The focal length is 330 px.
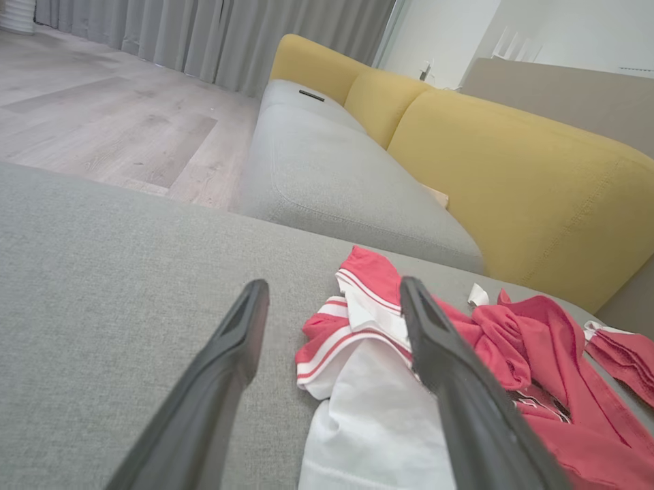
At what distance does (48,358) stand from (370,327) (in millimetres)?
190

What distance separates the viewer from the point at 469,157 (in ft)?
3.460

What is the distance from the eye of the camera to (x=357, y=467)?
0.591 ft

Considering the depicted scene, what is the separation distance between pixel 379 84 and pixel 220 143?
102.0 centimetres

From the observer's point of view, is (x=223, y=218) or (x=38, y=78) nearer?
(x=223, y=218)

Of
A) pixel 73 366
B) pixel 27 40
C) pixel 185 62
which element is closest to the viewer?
pixel 73 366

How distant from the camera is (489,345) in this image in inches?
12.33

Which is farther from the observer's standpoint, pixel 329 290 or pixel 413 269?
pixel 413 269

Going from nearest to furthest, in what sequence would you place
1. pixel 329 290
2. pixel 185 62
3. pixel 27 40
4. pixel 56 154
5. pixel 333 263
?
pixel 329 290, pixel 333 263, pixel 56 154, pixel 27 40, pixel 185 62

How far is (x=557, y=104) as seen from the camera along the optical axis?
1179 mm

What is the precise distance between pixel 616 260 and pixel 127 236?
3.137ft

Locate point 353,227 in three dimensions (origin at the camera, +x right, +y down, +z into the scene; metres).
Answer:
(0.054, -0.034, 0.672)

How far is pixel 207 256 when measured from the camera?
320 millimetres

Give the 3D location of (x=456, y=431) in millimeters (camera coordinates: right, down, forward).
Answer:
(26, 37, 64)

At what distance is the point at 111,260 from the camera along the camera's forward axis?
0.891 feet

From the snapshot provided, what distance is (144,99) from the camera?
205.8cm

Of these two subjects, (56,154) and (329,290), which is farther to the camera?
(56,154)

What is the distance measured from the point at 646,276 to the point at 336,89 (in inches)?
96.70

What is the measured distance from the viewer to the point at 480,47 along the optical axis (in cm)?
173.1

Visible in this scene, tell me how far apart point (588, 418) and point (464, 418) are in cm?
31.8

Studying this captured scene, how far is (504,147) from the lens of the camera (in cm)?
92.1

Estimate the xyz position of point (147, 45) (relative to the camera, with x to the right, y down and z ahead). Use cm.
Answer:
(-167.8, -187.2, 314.4)

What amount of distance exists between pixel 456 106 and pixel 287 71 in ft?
6.106
